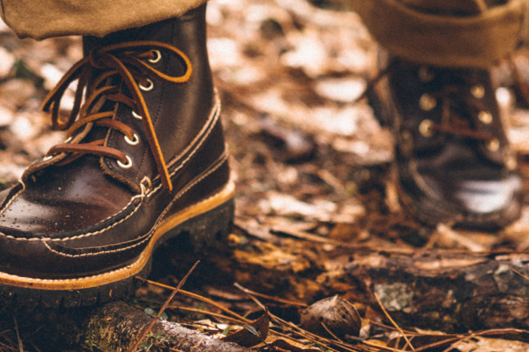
> Teleop here, how wide is the second brown boot located at column 449, row 145 so I can set the jaws?
0.130 m.
> Estimate the distance from the camera to the brown leather boot located at column 112, row 173.
0.588 m.
> What distance separates the tan leather welt located at column 110, row 274 from the brown leather boot located at column 112, row 173?
0.078 m.
